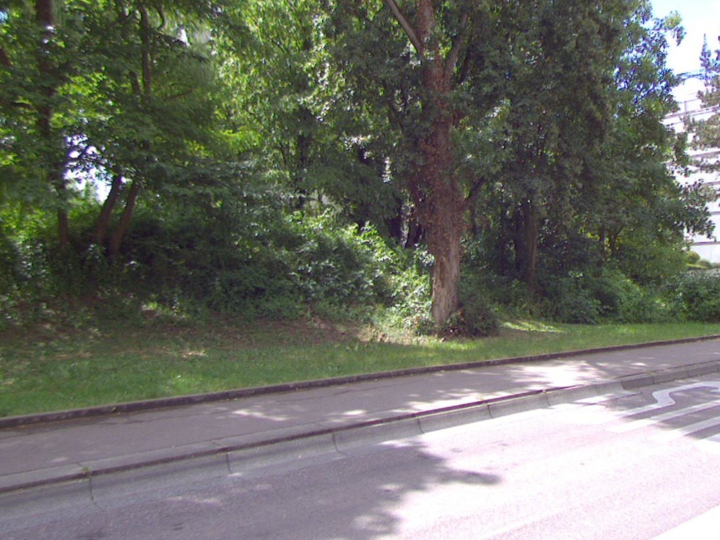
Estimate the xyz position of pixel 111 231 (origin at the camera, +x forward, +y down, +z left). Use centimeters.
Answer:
(1443, -78, 520)

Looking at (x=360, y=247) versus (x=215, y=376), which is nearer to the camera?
(x=215, y=376)

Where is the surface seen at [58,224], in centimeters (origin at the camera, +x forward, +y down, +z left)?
(1335, -85, 580)

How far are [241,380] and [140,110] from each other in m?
5.42

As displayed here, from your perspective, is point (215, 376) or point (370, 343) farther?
point (370, 343)

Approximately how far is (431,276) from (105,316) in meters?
6.72

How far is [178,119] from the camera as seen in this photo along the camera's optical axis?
13.3m

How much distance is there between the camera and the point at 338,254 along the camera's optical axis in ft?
51.4

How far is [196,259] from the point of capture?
14.3 m

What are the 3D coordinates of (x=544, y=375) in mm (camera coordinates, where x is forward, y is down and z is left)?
(8622, 1339, -2438)

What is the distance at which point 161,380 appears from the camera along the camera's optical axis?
7926 mm

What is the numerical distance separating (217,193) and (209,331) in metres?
2.39

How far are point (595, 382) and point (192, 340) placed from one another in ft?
21.9

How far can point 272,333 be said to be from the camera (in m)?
12.5

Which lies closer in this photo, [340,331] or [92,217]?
[340,331]

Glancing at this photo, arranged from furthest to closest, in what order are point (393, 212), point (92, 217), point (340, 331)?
point (393, 212), point (92, 217), point (340, 331)

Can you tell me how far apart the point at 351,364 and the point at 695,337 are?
27.8 feet

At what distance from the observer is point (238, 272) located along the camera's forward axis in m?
13.7

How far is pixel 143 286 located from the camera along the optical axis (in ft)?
44.3

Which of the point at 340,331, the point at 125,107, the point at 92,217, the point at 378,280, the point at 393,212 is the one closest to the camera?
the point at 125,107

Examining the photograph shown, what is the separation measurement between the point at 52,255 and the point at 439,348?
770 centimetres

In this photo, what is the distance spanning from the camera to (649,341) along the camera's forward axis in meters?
12.4

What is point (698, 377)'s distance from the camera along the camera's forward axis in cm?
931
